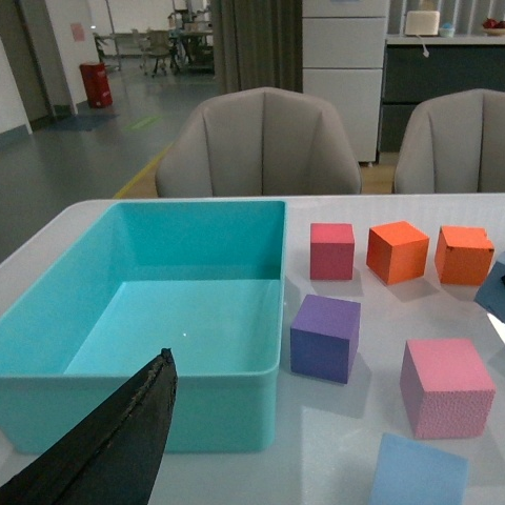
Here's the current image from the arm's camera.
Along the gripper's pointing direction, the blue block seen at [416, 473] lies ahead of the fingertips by 0.089 m.
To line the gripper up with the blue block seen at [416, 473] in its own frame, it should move 0.069 m right and 0.190 m down.
